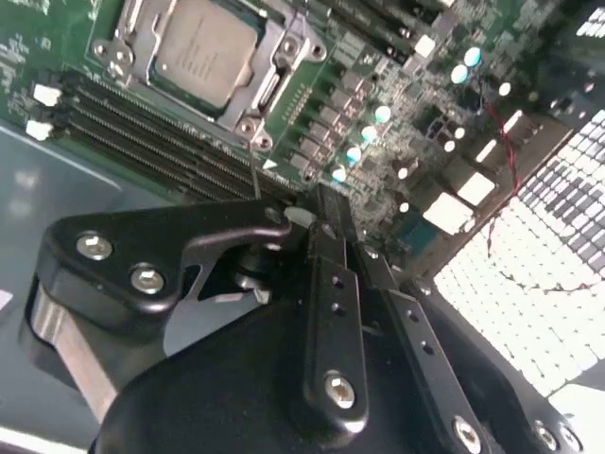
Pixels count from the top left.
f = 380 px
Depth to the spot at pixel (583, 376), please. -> 0.124 m
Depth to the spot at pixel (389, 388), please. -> 0.076 m
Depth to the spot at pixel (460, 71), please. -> 0.186 m
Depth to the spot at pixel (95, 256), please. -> 0.068 m
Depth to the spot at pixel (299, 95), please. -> 0.202 m
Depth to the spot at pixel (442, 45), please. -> 0.188 m
